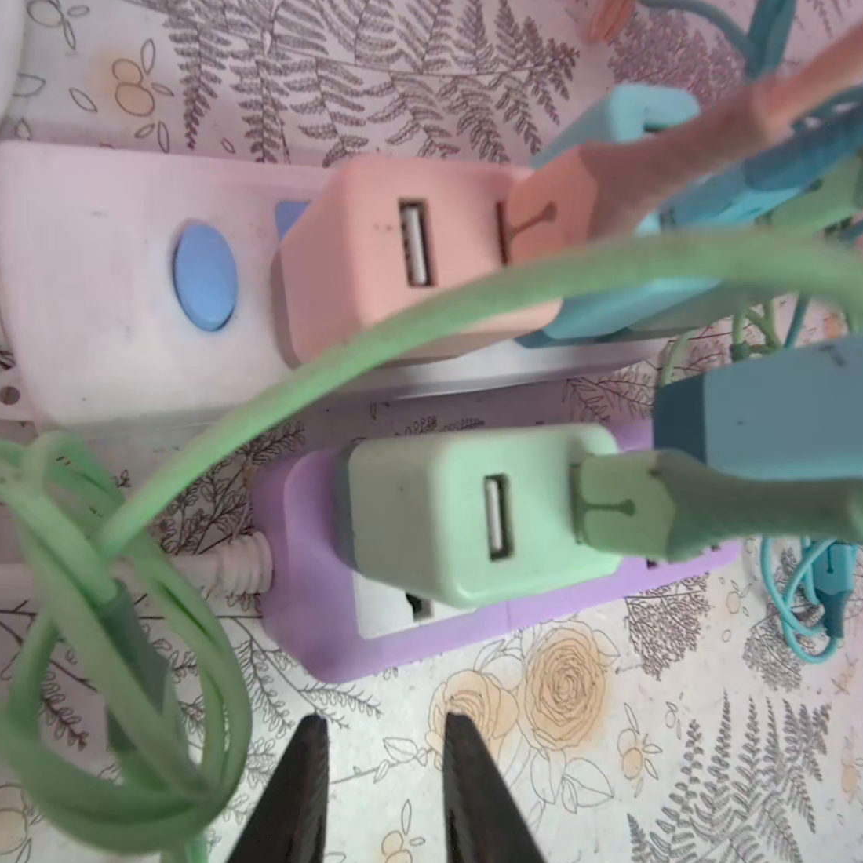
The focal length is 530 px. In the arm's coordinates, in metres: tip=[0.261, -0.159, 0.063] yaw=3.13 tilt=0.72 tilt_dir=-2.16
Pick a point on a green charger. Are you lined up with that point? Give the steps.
Green charger: pixel (455, 511)
Where the gripper would land if it went straight down: (294, 668)
Offset right in the image ≈ 0.002 m
Offset up in the image ≈ 0.039 m
Image right, in the arm's axes = (cos(yaw), sin(yaw)) = (cos(3.13), sin(3.13)) = (-1.000, 0.012)
Image up, in the arm's axes = (-sin(yaw), cos(yaw)) = (-0.012, -1.000)
Move = offset right × image right + offset up × image up = 0.002 × (-1.000, 0.012) + 0.039 × (-0.012, -1.000) = (-0.002, -0.039) m
Goal = tip + move = (0.261, -0.159) + (-0.002, -0.039) = (0.259, -0.198) m
Distance to move = √((-0.002)² + (-0.039)²) = 0.039 m
Lined up (within 0.02 m)? 0.039 ≥ 0.02, so no
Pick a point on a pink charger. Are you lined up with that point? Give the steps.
Pink charger: pixel (392, 249)
Where the gripper would land if it went straight down: (294, 668)
Offset right in the image ≈ -0.010 m, ignoring height (the point only appears right of the landing spot because of the viewpoint)
Offset up in the image ≈ 0.075 m
Image right, in the arm's axes = (cos(yaw), sin(yaw)) = (cos(3.13), sin(3.13)) = (-1.000, 0.012)
Image up, in the arm's axes = (-sin(yaw), cos(yaw)) = (-0.012, -1.000)
Move = offset right × image right + offset up × image up = -0.010 × (-1.000, 0.012) + 0.075 × (-0.012, -1.000) = (0.009, -0.075) m
Goal = tip + move = (0.261, -0.159) + (0.009, -0.075) = (0.270, -0.234) m
Distance to move = √(0.009² + (-0.075)²) = 0.076 m
Lined up (within 0.02 m)? 0.076 ≥ 0.02, so no
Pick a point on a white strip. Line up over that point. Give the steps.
White strip: pixel (98, 292)
Where the gripper would land if it went straight down: (294, 668)
Offset right in the image ≈ -0.050 m
Offset up in the image ≈ 0.078 m
Image right, in the arm's axes = (cos(yaw), sin(yaw)) = (cos(3.13), sin(3.13)) = (-1.000, 0.012)
Image up, in the arm's axes = (-sin(yaw), cos(yaw)) = (-0.012, -1.000)
Move = offset right × image right + offset up × image up = -0.050 × (-1.000, 0.012) + 0.078 × (-0.012, -1.000) = (0.049, -0.079) m
Goal = tip + move = (0.261, -0.159) + (0.049, -0.079) = (0.310, -0.238) m
Distance to move = √(0.049² + (-0.079)²) = 0.093 m
Already lined up (within 0.02 m)? 0.093 ≥ 0.02, so no
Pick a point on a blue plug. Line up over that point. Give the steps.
Blue plug: pixel (800, 413)
Where the gripper would land if it went straight down: (294, 668)
Offset right in the image ≈ 0.065 m
Offset up in the image ≈ 0.056 m
Image right, in the arm's axes = (cos(yaw), sin(yaw)) = (cos(3.13), sin(3.13)) = (-1.000, 0.012)
Image up, in the arm's axes = (-sin(yaw), cos(yaw)) = (-0.012, -1.000)
Move = offset right × image right + offset up × image up = 0.065 × (-1.000, 0.012) + 0.056 × (-0.012, -1.000) = (-0.066, -0.055) m
Goal = tip + move = (0.261, -0.159) + (-0.066, -0.055) = (0.195, -0.214) m
Distance to move = √((-0.066)² + (-0.055)²) = 0.086 m
Already lined up (within 0.02 m)? 0.086 ≥ 0.02, so no
